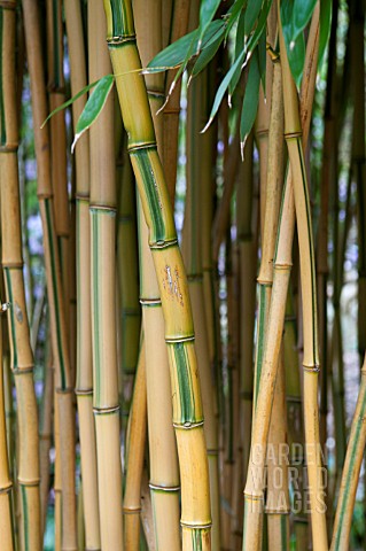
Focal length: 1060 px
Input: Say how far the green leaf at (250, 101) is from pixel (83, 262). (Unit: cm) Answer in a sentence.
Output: Going straight from the green leaf at (250, 101) to pixel (83, 262) covers 33 centimeters.
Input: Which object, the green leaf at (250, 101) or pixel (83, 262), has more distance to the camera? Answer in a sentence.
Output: Out of the green leaf at (250, 101) and pixel (83, 262), the one further from the camera is pixel (83, 262).
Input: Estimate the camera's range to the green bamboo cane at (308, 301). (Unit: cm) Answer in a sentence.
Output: From the lens, the green bamboo cane at (308, 301) is about 121 centimeters away.
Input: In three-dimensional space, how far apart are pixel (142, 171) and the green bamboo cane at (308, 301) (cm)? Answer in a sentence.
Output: The distance from pixel (142, 171) to the green bamboo cane at (308, 301) is 24 centimeters.
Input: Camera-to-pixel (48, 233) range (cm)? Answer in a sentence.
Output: Relative to the camera, pixel (48, 233) sits at a depth of 150 centimeters.
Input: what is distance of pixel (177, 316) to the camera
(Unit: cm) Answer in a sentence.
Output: Along the camera's viewing axis, pixel (177, 316) is 118 centimeters out.
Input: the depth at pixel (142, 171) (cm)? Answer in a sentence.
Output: The camera's distance to pixel (142, 171) comes out to 117 centimeters.
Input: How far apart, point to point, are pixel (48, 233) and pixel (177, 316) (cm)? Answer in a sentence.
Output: Pixel (177, 316) lies at a distance from pixel (48, 233) of about 38 centimeters.
